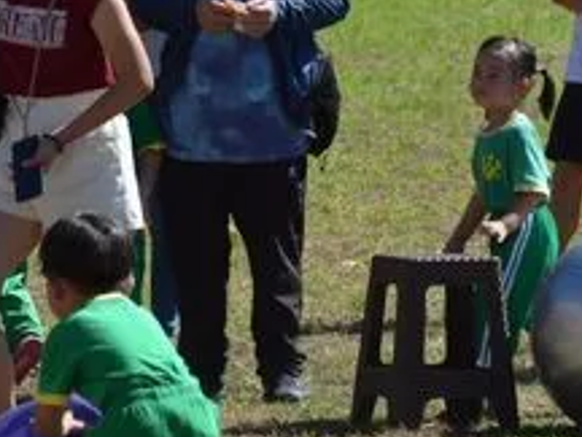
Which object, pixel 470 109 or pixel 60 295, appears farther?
pixel 470 109

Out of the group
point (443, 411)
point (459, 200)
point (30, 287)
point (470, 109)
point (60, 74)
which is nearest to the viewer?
point (60, 74)

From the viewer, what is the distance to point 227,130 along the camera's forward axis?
36.2 ft

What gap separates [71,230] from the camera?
7.33m

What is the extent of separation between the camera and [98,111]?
9380 millimetres

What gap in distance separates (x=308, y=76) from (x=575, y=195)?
1.69m

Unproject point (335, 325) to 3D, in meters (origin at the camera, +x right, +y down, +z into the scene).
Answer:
(0.18, 0.44, 13.31)

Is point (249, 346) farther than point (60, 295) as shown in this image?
Yes

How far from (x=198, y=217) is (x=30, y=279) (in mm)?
3029

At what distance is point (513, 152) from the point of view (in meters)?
11.3

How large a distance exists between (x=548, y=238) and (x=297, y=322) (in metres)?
0.98

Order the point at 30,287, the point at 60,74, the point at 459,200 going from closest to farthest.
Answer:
the point at 60,74
the point at 30,287
the point at 459,200

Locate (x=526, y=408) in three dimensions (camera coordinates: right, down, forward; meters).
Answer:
(0.84, 0.67, 11.33)

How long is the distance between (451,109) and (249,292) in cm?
698

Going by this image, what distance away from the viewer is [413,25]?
86.2ft

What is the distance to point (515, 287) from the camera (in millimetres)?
11563

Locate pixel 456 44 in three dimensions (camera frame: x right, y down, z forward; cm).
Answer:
(128, -134, 2470)

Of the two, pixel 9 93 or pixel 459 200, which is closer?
pixel 9 93

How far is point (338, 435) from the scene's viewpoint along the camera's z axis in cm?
1074

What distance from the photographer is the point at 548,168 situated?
38.0 ft

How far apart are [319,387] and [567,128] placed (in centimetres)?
142

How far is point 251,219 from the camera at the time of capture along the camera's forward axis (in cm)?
1122

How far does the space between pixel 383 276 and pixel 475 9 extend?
1700cm
